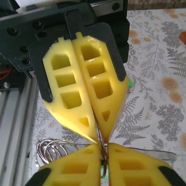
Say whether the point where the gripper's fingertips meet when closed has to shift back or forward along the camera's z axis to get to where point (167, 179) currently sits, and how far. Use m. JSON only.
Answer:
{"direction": "back", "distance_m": 0.040}

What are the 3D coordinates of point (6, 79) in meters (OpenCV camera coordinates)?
(-0.209, -0.032, 0.377)

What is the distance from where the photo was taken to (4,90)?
365 mm

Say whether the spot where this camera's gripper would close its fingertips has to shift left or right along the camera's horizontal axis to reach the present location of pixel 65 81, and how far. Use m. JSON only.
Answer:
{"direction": "left", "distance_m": 0.023}

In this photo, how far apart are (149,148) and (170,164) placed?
1.71 inches

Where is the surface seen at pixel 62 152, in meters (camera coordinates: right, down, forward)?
(-0.056, 0.111, 0.284)

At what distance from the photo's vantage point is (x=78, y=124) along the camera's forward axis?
83 mm

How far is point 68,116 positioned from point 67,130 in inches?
9.36

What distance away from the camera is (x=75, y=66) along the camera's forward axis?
0.088 metres

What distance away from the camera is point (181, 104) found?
13.05 inches

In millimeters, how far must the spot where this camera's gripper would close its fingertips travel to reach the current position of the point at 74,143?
209

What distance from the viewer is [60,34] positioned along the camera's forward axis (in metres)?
0.099

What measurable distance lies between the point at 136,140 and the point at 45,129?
0.601 ft

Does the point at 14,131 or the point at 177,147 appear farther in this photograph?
the point at 14,131

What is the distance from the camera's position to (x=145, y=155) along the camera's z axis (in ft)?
0.235

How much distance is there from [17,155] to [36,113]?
0.087m

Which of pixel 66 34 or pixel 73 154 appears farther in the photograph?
pixel 66 34

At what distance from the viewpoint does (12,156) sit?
0.289 m

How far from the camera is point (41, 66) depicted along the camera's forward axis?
9.0 centimetres

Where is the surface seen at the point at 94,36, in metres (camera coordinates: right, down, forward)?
(0.001, -0.035, 0.094)

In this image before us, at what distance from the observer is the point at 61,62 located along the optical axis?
0.096 m

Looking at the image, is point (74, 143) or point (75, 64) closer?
point (75, 64)

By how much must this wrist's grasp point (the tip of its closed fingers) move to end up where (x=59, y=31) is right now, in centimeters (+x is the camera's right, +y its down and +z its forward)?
(-2.9, -7.6, 0.7)

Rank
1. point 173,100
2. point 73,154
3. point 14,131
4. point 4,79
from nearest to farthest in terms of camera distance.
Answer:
point 73,154, point 14,131, point 173,100, point 4,79

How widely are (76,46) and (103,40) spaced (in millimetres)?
17

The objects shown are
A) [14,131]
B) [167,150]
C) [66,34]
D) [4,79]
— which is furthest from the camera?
[4,79]

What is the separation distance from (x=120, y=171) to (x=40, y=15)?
0.099m
